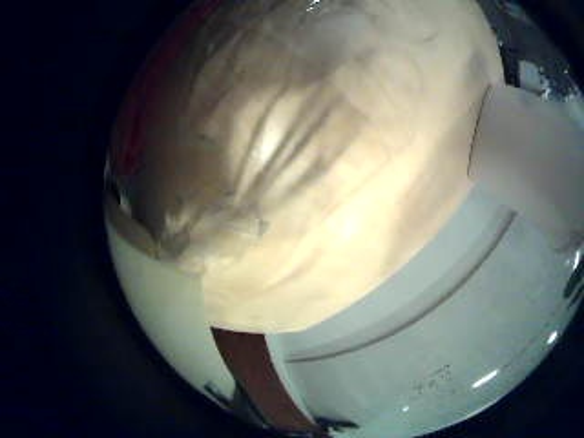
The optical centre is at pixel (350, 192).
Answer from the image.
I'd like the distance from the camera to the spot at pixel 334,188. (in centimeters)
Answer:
7.8
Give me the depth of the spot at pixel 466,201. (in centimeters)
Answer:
53.6
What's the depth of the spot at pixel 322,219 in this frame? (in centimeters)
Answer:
8.6
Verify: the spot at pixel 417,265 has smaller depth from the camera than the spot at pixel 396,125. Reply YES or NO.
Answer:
NO
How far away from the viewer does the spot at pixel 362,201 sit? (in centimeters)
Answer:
9.3
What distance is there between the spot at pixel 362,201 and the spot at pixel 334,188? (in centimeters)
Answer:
2.5
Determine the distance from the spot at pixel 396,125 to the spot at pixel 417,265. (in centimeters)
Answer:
69.1
